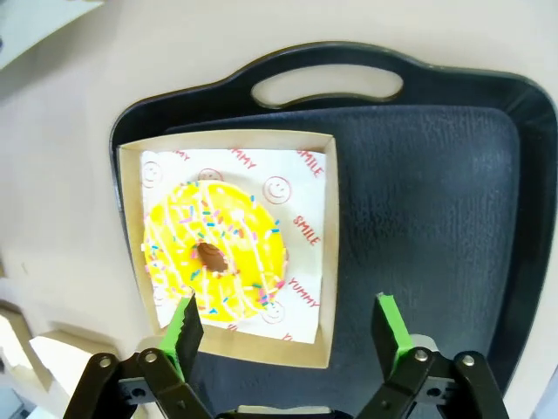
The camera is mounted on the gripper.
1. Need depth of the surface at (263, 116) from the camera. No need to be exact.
19 cm
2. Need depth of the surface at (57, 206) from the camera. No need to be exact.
25 cm
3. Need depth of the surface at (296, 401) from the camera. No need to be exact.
25 cm
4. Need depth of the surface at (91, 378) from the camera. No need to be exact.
8 cm
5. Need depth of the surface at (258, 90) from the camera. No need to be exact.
18 cm
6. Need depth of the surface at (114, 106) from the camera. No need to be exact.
21 cm
